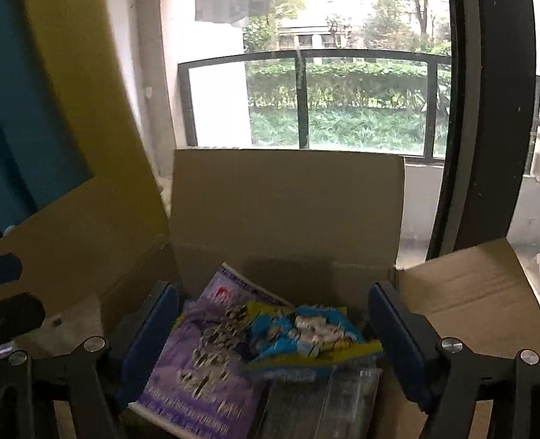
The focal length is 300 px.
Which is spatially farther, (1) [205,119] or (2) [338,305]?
(1) [205,119]

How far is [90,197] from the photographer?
0.987ft

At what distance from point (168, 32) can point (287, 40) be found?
0.695 m

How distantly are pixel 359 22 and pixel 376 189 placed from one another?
1.518 m

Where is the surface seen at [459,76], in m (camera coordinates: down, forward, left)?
(-0.139, 0.226, -0.189)

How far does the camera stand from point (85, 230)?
0.281 metres

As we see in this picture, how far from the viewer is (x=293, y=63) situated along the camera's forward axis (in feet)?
5.051

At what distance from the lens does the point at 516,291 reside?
16.7 cm

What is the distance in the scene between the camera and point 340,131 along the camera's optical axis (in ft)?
5.592

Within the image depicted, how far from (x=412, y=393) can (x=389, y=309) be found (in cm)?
3.2

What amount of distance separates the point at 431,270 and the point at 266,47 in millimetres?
1642

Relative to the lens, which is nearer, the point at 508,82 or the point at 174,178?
the point at 508,82

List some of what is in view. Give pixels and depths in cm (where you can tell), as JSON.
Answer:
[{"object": "clear pack", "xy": [325, 429]}, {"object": "open cardboard box", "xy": [277, 207], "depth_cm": 33.8}, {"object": "purple pack", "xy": [205, 371], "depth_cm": 22.1}]

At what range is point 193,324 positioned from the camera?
0.274 m

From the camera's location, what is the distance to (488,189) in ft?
0.765

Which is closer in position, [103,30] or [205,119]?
[103,30]

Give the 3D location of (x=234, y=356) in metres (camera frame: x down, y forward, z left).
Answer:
(0.122, 0.244, 0.032)

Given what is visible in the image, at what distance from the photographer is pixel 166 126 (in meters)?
1.664
